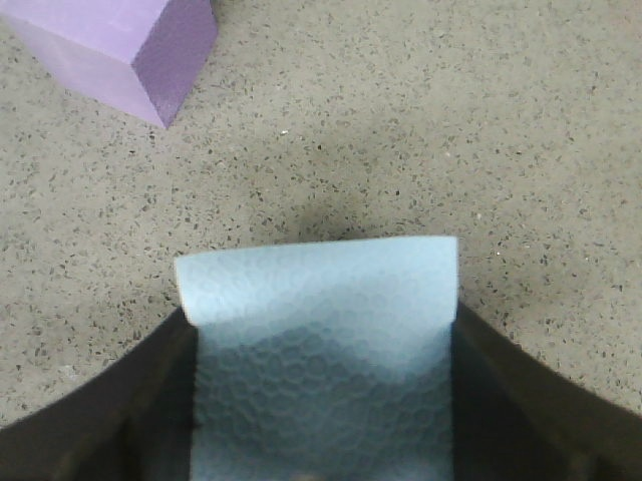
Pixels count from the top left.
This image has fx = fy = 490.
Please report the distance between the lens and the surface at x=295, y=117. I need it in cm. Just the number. 25.5
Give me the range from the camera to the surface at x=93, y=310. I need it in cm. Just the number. 22.4
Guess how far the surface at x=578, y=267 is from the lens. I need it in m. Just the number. 0.245
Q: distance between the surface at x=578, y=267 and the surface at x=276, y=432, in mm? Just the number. 201
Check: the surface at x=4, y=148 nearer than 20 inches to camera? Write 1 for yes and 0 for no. 1
